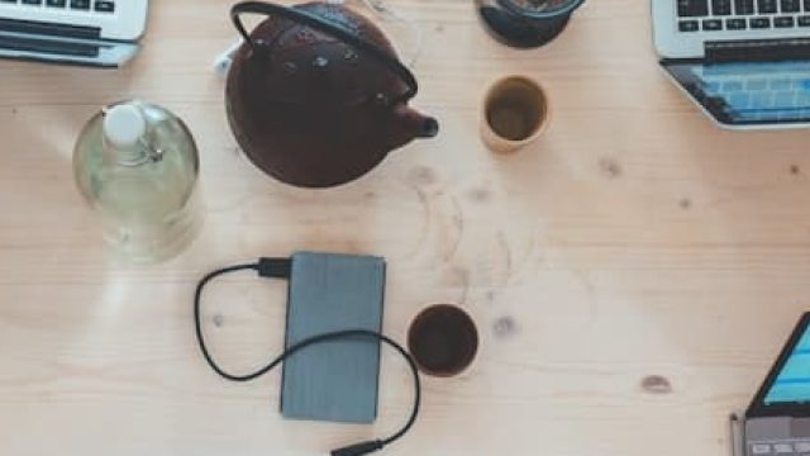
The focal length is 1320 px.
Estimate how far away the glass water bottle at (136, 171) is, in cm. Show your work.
Opposite edges: (138, 99), (138, 261)
Real size ≈ 12.2 cm
Size in pixels = 261 − 99 = 162 px
Depth = focal length × real size / size in pixels = 1320 × 12.2 / 162 = 99.4 cm
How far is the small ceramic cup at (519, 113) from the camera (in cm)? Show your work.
Opposite edges: (514, 74), (513, 151)
Real size ≈ 6.3 cm
Size in pixels = √((514 − 513)² + (151 − 74)²) = 77 px
Depth = focal length × real size / size in pixels = 1320 × 6.3 / 77 = 108.0 cm
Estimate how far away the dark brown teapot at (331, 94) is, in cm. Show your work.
Opposite edges: (227, 120), (437, 120)
Real size ≈ 14.9 cm
Size in pixels = 437 − 227 = 210 px
Depth = focal length × real size / size in pixels = 1320 × 14.9 / 210 = 93.7 cm
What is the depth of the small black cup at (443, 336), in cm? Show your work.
Opposite edges: (406, 340), (480, 340)
Real size ≈ 6.1 cm
Size in pixels = 480 − 406 = 74 px
Depth = focal length × real size / size in pixels = 1320 × 6.1 / 74 = 108.8 cm
